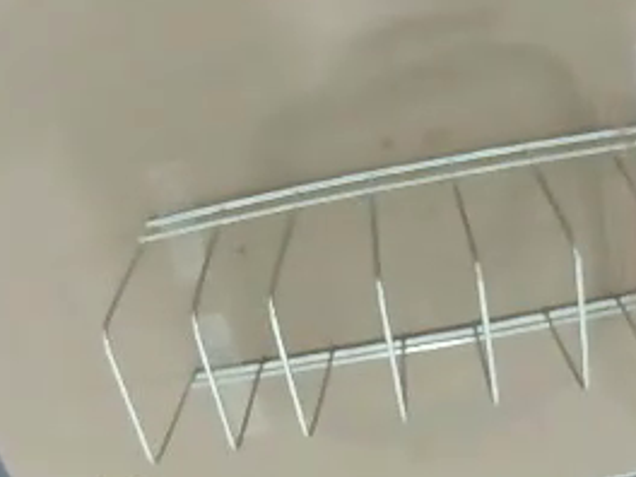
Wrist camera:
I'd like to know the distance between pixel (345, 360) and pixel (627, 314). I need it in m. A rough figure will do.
0.15
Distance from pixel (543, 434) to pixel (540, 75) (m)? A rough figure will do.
0.20
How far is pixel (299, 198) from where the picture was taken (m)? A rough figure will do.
0.42
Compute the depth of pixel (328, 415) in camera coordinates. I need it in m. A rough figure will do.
0.47
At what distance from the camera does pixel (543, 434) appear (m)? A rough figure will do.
0.46
